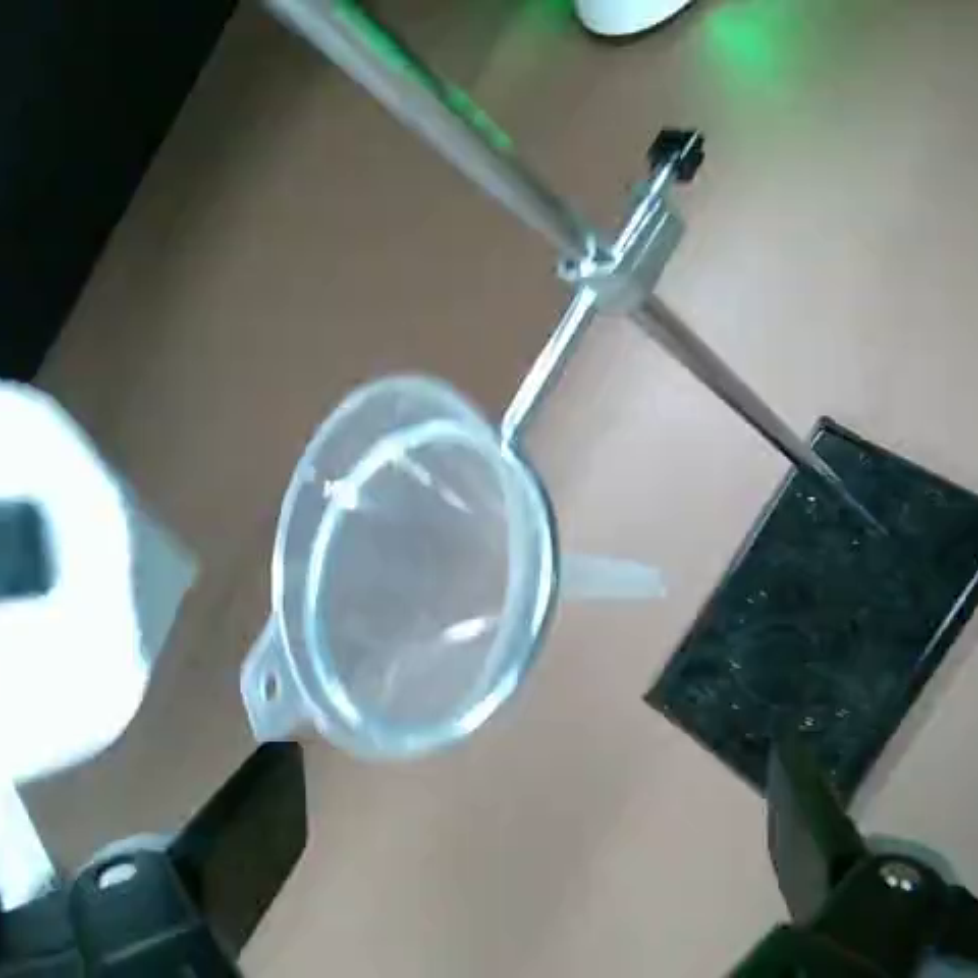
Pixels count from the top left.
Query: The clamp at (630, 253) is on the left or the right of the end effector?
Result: Right.
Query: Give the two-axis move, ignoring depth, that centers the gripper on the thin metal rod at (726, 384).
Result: Right 2.0 inches, up 2.9 inches.
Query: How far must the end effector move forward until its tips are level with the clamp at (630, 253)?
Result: 1.7 inches.
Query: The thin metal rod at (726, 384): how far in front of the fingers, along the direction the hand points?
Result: 4.2 inches.
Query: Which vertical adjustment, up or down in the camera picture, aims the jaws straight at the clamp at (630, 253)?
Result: Up.
